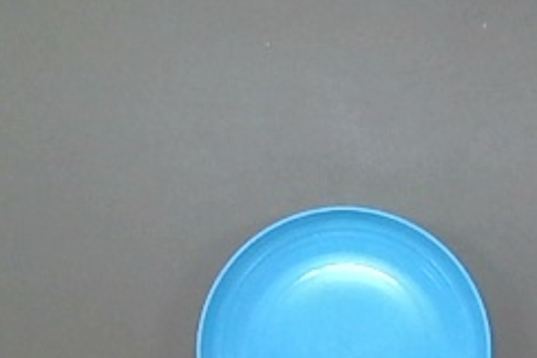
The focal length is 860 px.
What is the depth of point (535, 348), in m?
0.602
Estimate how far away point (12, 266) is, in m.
0.596
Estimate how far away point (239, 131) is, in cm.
59.4
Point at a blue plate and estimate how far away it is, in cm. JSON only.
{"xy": [345, 328], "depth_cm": 59.2}
